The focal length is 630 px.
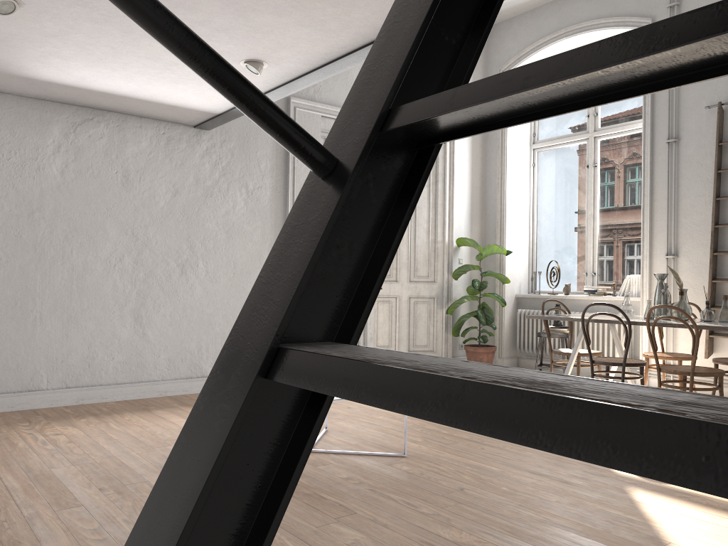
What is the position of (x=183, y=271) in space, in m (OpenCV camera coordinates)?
(-1.65, -0.06, 5.76)

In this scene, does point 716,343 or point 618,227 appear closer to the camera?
point 716,343

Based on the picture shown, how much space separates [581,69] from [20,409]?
545 cm

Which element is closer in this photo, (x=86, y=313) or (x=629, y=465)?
(x=629, y=465)

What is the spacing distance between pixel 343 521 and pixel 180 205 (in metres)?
3.82

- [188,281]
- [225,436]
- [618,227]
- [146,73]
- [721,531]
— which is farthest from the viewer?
[618,227]

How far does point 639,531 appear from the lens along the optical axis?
8.74 ft

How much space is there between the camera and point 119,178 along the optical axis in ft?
17.7

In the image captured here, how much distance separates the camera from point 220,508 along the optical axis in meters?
0.51

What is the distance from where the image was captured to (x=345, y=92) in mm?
6883

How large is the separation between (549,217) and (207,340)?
4600mm

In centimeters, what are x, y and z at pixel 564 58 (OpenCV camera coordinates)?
(14, -15, 43)

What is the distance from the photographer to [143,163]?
18.2 feet

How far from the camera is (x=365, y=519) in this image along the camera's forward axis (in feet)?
9.03

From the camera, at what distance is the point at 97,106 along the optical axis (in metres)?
5.22

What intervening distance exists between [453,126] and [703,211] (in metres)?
6.37

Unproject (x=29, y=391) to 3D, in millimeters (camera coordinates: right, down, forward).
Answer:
(-2649, 894, 4993)

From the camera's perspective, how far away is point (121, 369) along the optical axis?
5.42 metres

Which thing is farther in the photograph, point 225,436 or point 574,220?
point 574,220

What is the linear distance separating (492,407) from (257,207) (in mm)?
6048

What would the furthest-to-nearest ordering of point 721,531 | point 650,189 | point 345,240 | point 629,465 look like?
point 650,189, point 721,531, point 345,240, point 629,465

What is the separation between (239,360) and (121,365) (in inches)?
210

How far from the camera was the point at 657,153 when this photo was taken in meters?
6.43
